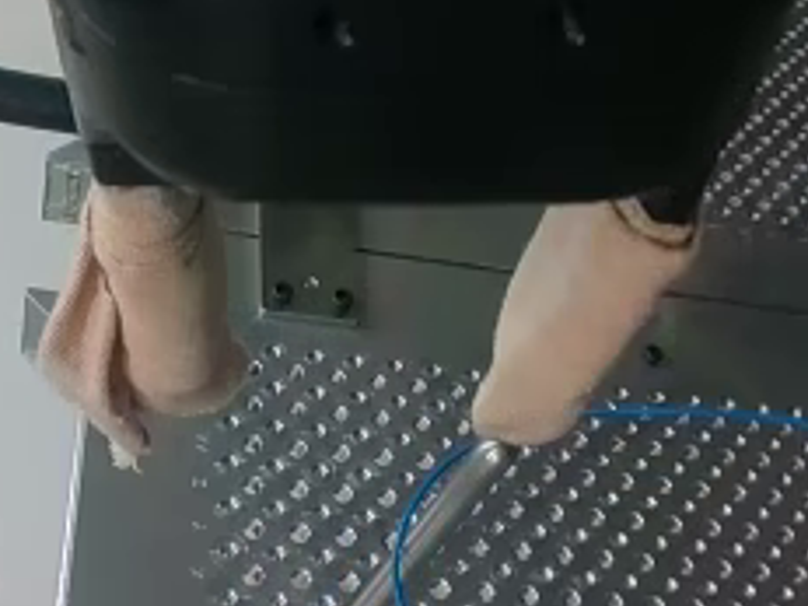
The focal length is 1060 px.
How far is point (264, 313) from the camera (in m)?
0.507
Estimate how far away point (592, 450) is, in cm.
51.2
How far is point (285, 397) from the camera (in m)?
0.485
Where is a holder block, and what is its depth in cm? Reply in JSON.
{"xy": [309, 260], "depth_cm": 53.0}
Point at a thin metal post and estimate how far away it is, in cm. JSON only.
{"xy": [414, 548], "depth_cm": 35.4}
